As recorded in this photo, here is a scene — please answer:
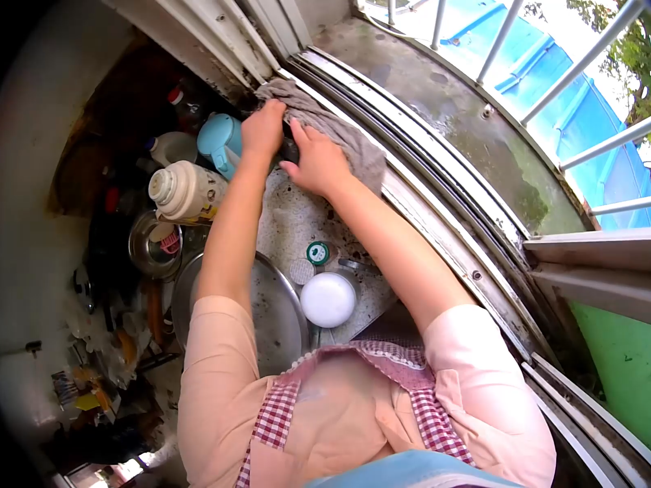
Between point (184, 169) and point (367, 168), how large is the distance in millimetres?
329

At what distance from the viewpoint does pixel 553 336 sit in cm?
30.9

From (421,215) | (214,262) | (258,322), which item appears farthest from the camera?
(258,322)

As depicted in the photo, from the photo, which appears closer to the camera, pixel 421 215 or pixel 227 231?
pixel 227 231

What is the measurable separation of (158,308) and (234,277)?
73.4 cm

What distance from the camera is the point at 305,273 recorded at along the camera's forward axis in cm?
53.8

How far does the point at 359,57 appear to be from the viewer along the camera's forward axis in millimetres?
420

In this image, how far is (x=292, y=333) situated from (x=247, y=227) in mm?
349

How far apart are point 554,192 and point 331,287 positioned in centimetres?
49.0

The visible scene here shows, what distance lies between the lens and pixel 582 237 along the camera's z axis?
0.667 feet

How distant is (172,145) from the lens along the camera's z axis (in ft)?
1.59

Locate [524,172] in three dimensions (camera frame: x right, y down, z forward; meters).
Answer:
(0.373, -0.140, 0.346)

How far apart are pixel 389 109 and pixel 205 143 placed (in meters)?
0.40

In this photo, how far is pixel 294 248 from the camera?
0.64 metres

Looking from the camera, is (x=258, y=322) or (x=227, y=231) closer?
(x=227, y=231)

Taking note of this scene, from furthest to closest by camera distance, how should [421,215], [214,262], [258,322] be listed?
1. [258,322]
2. [421,215]
3. [214,262]

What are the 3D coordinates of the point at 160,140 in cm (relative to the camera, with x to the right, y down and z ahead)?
(-38.2, -23.5, 44.4)

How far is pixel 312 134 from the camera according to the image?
0.37 m

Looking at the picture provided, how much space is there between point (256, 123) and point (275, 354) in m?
0.52

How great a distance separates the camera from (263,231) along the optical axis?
65.9 centimetres

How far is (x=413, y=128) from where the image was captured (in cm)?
37.7

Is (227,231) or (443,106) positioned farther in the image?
(443,106)

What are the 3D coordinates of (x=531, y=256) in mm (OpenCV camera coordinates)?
(357, 20, 326)
